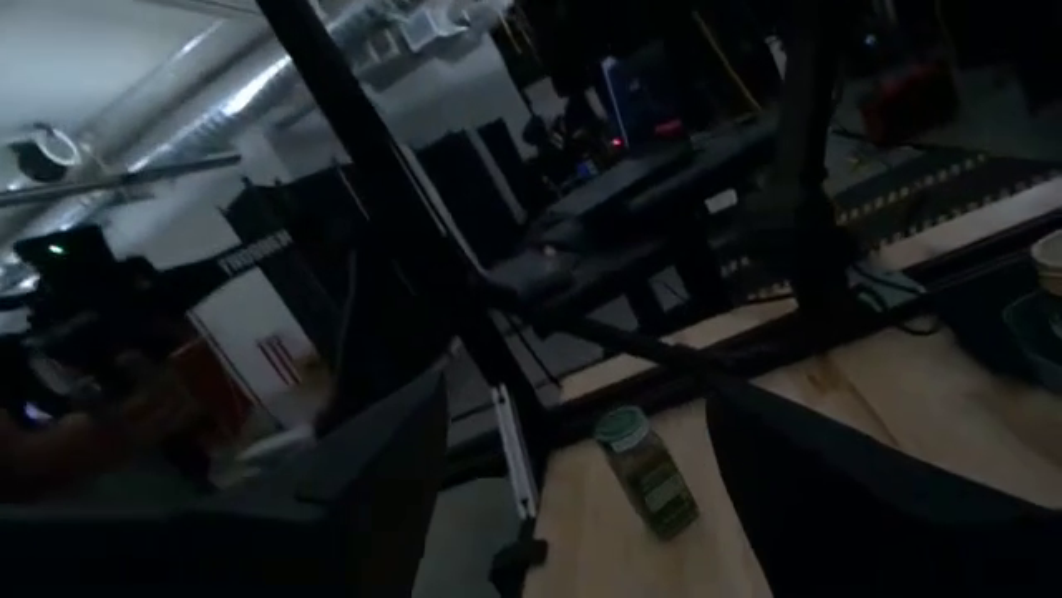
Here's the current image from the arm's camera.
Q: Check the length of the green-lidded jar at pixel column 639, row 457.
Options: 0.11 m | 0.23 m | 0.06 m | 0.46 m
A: 0.11 m
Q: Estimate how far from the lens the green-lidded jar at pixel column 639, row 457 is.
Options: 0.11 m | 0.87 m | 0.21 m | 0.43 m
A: 0.43 m
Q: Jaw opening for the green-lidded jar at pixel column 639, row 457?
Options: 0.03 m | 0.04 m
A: 0.04 m
